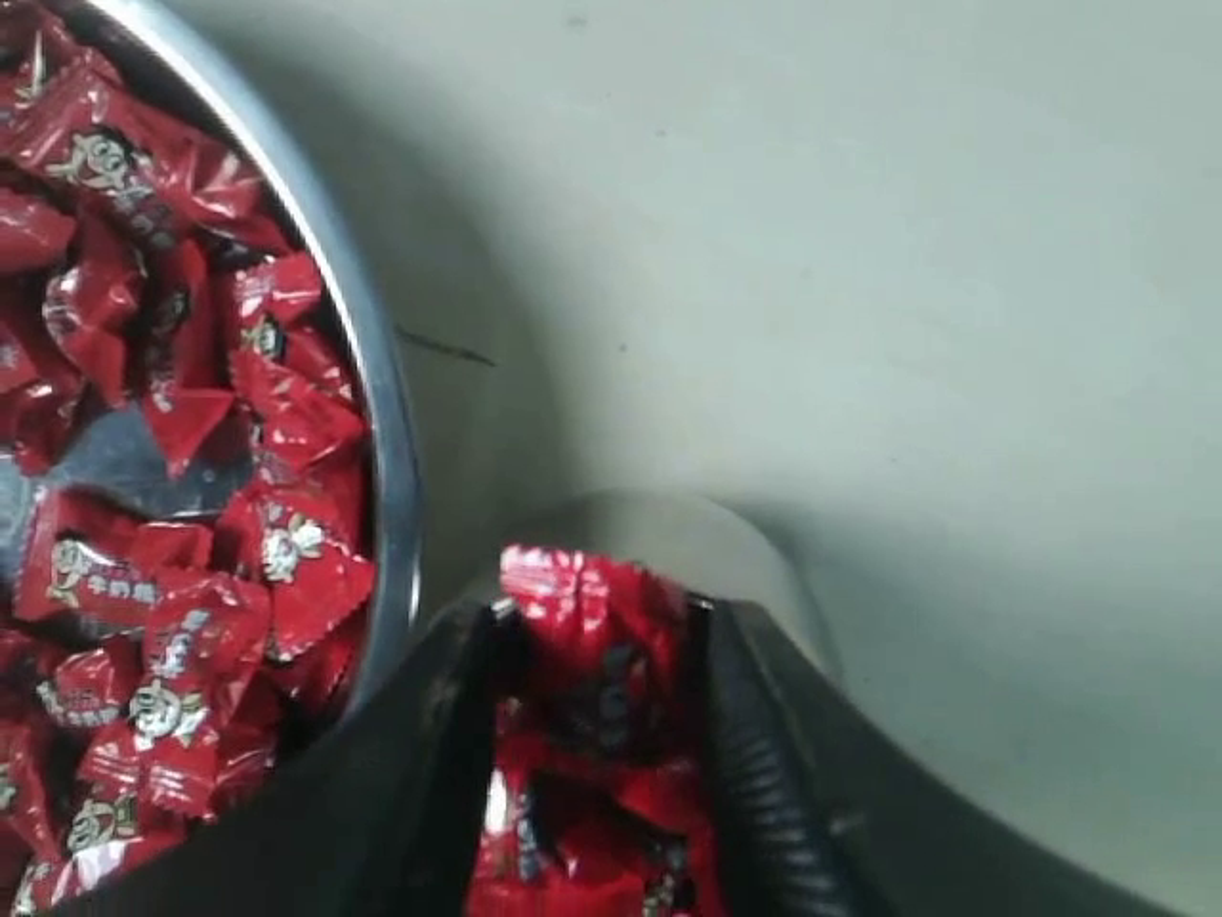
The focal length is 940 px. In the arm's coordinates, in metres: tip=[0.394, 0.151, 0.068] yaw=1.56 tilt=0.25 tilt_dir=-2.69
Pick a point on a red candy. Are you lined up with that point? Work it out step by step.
Red candy: at (583, 595)
Going straight down, the gripper lands at: (604, 668)
Error right in the image ≈ -0.002 m
Error up in the image ≈ 0.011 m
Image right, in the arm's axes = (cos(yaw), sin(yaw)) = (cos(1.56), sin(1.56)) = (0.011, 1.000)
Image up, in the arm's axes = (-sin(yaw), cos(yaw)) = (-1.000, 0.011)
Move = error right × image right + error up × image up = -0.002 × (0.011, 1.000) + 0.011 × (-1.000, 0.011) = (-0.011, -0.002) m
Goal = tip + move = (0.394, 0.151) + (-0.011, -0.002) = (0.383, 0.149) m
Distance to move = √((-0.011)² + (-0.002)²) = 0.011 m
Lined up (within 0.02 m)? 0.011 < 0.02, so yes
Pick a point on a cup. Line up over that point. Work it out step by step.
Cup: at (774, 554)
Going straight down, the gripper lands at: (604, 668)
Error right in the image ≈ 0.028 m
Error up in the image ≈ -0.007 m (measured parallel to the ground, though from here the point appears above the landing spot)
Image right, in the arm's axes = (cos(yaw), sin(yaw)) = (cos(1.56), sin(1.56)) = (0.011, 1.000)
Image up, in the arm's axes = (-sin(yaw), cos(yaw)) = (-1.000, 0.011)
Move = error right × image right + error up × image up = 0.028 × (0.011, 1.000) + (-0.007) × (-1.000, 0.011) = (0.007, 0.028) m
Goal = tip + move = (0.394, 0.151) + (0.007, 0.028) = (0.401, 0.179) m
Distance to move = √(0.007² + 0.028²) = 0.029 m
Lined up before moving (within 0.02 m)? 0.029 ≥ 0.02, so no
